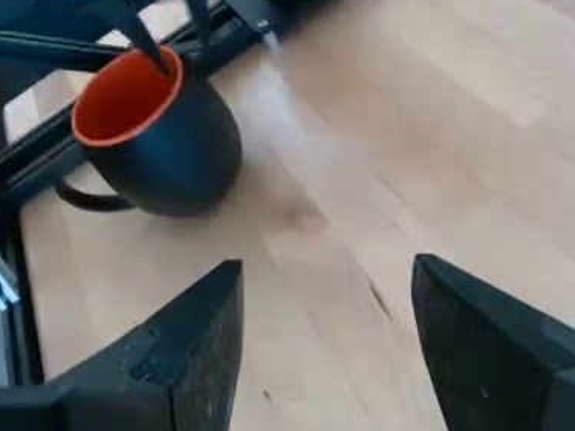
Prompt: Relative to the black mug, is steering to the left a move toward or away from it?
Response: Toward.

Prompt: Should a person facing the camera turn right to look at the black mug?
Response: Yes.

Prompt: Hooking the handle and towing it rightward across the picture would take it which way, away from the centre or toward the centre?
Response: Toward the centre.

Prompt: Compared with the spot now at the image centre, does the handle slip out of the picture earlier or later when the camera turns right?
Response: Earlier.

